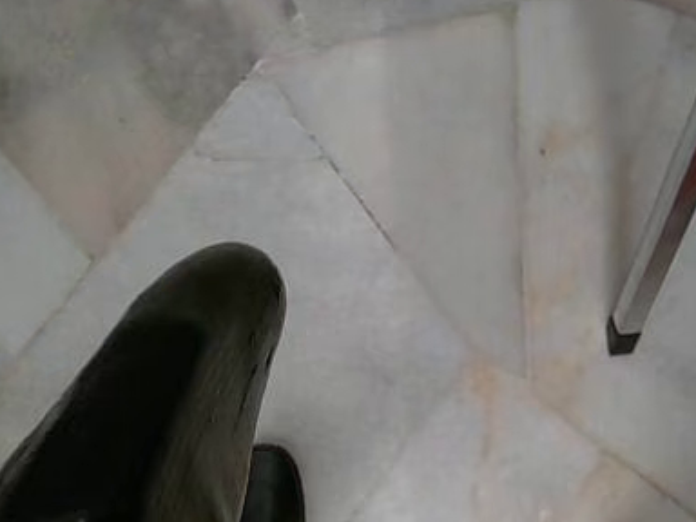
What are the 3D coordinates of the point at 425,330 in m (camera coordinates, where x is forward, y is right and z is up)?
(0.654, 0.071, -0.063)

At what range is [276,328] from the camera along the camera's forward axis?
110 mm

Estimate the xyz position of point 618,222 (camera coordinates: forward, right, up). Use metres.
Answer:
(0.659, 0.252, 0.036)

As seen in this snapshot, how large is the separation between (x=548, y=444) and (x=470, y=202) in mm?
233

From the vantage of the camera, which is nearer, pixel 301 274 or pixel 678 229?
pixel 678 229

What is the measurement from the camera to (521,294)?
656 mm

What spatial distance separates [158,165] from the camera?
2.189ft

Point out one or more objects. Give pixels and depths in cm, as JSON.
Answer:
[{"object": "marble floor", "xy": [414, 129], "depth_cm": 66.6}]

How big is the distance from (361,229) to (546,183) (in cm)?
17.6

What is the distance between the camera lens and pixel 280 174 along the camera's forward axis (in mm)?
665

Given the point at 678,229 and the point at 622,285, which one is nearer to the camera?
the point at 678,229

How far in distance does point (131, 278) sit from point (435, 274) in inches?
10.78

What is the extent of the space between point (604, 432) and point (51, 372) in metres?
0.502

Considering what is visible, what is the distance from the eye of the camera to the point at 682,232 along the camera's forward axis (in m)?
0.545

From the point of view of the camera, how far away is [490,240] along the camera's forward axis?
0.659 meters

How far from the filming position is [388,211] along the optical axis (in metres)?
0.662

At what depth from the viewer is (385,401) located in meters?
0.650
